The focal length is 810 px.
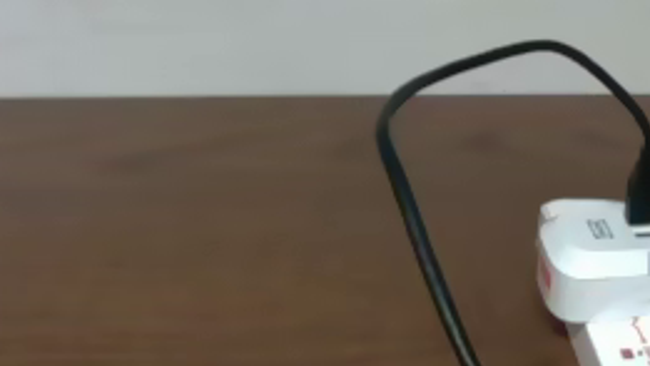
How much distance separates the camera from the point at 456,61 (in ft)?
1.978

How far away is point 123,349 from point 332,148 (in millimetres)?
214

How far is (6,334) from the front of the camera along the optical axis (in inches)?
15.48

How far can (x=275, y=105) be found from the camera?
61.1 centimetres

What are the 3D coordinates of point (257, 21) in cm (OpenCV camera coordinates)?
(-4.4, -11.4, 60.1)

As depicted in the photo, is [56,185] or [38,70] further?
[38,70]

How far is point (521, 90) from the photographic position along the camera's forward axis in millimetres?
617

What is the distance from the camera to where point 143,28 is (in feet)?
1.992

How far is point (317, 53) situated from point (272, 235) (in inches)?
7.91

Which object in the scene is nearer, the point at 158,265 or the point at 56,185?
the point at 158,265

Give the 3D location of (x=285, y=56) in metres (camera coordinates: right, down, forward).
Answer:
(-0.025, -0.092, 0.612)

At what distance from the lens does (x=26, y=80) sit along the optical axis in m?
0.629

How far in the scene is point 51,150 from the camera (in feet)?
1.854

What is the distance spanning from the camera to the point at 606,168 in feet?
1.629

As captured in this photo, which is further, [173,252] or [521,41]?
[521,41]

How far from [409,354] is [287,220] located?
135 millimetres

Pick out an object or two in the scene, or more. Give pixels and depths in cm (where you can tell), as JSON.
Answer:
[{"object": "black cable", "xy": [459, 327]}, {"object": "white adapter", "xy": [603, 247], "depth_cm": 32.6}]

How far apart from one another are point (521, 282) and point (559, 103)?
0.795 ft
